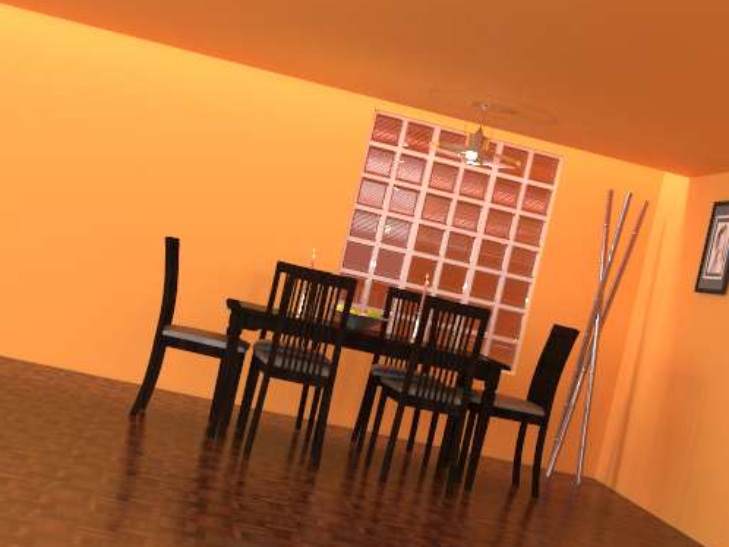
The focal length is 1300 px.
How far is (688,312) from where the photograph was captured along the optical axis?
6.38 metres

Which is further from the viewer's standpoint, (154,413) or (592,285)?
(592,285)

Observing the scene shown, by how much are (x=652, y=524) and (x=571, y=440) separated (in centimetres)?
132

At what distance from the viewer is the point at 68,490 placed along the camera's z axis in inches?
154

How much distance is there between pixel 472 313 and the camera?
5413mm

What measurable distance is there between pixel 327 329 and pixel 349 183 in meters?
1.62

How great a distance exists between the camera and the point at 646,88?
4682 millimetres

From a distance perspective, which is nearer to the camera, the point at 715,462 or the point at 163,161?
the point at 715,462

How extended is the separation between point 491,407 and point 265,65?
6.62 ft

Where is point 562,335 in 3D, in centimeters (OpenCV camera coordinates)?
(94, 29, 607)

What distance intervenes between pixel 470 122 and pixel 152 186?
67.1 inches

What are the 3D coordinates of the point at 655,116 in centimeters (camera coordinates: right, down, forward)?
(118, -64, 521)

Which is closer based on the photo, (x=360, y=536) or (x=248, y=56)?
(x=360, y=536)

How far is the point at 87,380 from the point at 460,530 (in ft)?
8.57

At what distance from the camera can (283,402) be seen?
23.0ft

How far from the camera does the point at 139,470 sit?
4484 mm

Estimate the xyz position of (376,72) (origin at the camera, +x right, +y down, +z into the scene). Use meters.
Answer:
(0.06, -0.89, 5.77)

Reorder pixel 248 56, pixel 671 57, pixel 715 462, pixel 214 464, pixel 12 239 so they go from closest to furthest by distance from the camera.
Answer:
pixel 671 57 < pixel 214 464 < pixel 715 462 < pixel 248 56 < pixel 12 239

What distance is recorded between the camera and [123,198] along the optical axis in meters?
6.89

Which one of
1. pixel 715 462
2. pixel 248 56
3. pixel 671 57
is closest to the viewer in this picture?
pixel 671 57

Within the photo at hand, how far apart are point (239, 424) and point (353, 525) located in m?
1.85

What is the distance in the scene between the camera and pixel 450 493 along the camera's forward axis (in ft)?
17.9

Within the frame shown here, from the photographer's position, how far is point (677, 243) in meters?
6.77
